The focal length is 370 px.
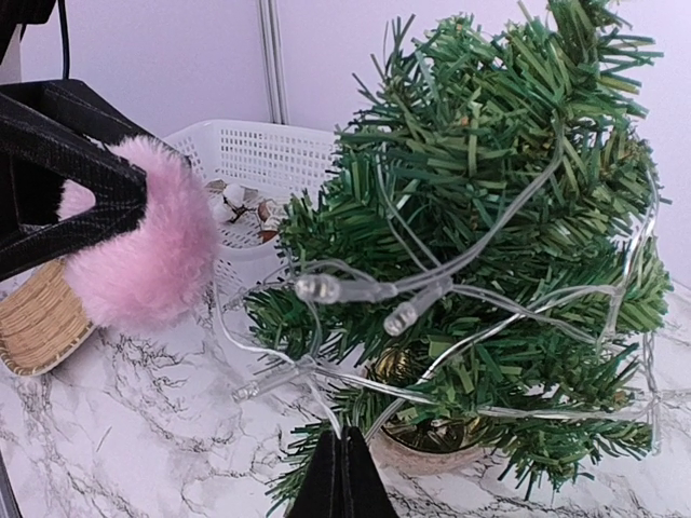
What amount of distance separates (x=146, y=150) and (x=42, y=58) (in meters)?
0.59

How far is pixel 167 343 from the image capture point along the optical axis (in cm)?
35.6

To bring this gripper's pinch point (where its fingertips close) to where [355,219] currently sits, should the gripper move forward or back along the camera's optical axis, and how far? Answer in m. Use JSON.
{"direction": "forward", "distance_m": 0.046}

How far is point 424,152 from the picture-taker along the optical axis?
0.310 ft

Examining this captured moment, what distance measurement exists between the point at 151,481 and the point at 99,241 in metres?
0.25

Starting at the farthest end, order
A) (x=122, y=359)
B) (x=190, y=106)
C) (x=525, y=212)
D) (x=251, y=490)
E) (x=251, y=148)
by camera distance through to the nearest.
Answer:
(x=190, y=106), (x=251, y=148), (x=122, y=359), (x=251, y=490), (x=525, y=212)

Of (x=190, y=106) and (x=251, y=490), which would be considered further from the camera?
(x=190, y=106)

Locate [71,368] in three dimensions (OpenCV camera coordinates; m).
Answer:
(-0.290, 0.124, 0.325)

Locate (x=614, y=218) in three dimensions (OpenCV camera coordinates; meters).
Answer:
(0.091, -0.012, 0.098)

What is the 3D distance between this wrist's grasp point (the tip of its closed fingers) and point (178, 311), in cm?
6.1

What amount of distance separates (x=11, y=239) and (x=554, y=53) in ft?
0.57

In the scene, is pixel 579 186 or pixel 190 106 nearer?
pixel 579 186

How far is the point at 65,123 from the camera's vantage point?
10.6cm

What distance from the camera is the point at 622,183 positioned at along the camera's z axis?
9.2 cm

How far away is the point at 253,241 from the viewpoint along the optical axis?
473 millimetres

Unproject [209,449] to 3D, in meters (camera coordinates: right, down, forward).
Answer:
(-0.104, 0.160, 0.267)

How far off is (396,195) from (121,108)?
64.7cm

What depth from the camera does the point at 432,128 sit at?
93 millimetres

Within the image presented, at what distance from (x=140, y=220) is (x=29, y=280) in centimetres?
50.2

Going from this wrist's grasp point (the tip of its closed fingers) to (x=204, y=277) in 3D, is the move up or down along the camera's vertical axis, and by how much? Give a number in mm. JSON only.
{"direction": "up", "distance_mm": 45}

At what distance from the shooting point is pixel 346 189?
140 mm

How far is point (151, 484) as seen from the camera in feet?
0.78

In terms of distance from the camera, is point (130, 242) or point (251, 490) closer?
point (130, 242)

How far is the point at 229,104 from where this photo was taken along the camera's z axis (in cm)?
73.6

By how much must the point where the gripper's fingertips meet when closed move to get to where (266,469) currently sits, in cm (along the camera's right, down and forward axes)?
(-5.5, 11.5, 16.0)

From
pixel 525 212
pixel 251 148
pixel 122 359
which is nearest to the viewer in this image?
pixel 525 212

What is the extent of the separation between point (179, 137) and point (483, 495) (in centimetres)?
61.3
